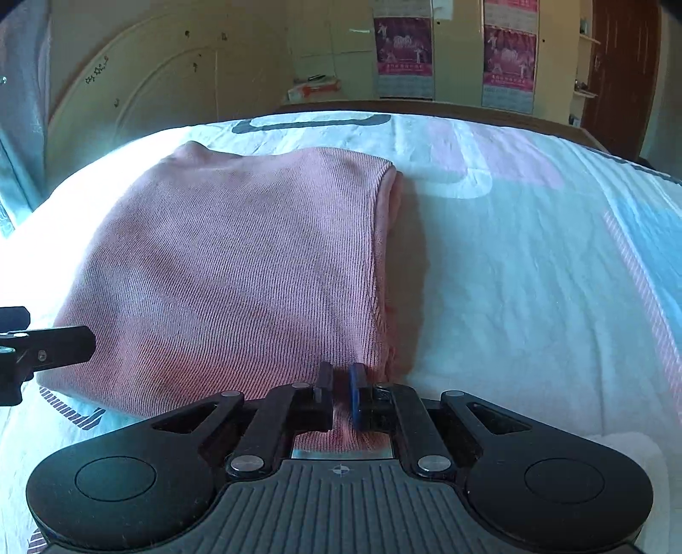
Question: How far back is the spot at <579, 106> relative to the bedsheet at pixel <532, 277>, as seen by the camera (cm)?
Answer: 157.0 cm

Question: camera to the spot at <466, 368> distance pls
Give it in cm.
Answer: 15.9 cm

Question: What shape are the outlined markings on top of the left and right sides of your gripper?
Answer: Round

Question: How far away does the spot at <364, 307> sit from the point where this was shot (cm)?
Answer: 16.0 cm

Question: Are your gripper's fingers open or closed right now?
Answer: Closed, or very nearly closed

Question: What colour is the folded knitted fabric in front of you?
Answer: Dusty pink

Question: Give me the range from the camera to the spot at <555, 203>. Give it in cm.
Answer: 25.0 cm

